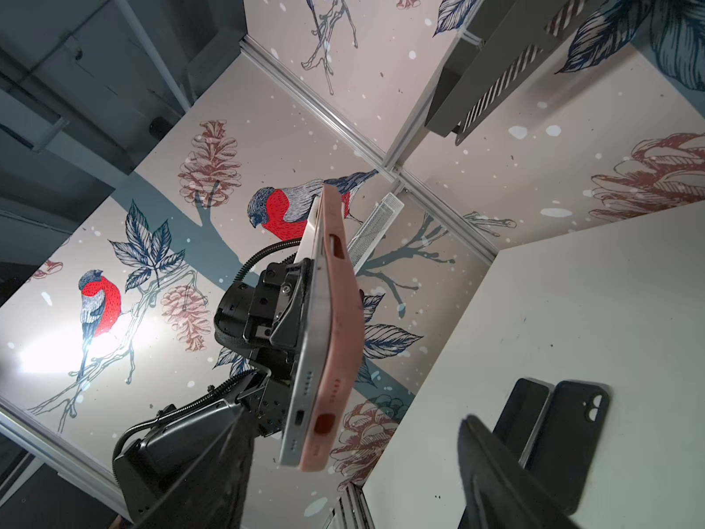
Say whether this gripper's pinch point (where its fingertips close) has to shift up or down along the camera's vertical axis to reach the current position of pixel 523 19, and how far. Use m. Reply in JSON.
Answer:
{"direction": "up", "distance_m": 0.261}

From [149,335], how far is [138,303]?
8.0 cm

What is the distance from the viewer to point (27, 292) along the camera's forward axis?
0.723 m

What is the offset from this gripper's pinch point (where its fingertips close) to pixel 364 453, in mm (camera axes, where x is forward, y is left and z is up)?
(719, -34, -431)

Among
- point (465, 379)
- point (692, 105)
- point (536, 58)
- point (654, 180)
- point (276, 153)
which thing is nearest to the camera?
point (536, 58)

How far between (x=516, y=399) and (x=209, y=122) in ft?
3.136

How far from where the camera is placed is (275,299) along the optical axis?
26.8 cm

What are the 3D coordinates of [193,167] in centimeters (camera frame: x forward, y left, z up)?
(82.0, 43.7, 25.0)

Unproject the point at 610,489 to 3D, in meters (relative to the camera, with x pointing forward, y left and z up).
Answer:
(0.322, -0.280, -0.229)

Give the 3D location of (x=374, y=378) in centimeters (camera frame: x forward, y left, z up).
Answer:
(84.2, -6.3, -30.1)

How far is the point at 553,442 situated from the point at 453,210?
0.619 metres

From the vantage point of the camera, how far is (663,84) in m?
0.378

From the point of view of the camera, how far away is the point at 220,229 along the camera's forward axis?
0.817m

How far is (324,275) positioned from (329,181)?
2.637 feet

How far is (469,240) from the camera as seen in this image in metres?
0.912

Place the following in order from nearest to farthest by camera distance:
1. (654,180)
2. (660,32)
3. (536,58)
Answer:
(536,58) < (660,32) < (654,180)

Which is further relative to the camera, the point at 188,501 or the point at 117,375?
the point at 117,375

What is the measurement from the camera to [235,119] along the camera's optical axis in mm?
848

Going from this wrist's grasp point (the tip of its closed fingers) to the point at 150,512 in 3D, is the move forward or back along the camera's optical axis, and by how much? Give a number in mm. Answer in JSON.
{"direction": "back", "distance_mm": 34}

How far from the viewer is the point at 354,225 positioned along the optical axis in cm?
87.5

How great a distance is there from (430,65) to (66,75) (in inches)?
123.17

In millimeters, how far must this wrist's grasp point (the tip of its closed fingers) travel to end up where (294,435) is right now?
23

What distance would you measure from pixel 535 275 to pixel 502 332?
0.142 meters

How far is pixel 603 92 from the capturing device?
1.397 ft

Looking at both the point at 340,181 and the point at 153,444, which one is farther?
the point at 340,181

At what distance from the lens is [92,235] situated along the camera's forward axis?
29.98 inches

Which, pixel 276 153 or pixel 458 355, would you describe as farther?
pixel 276 153
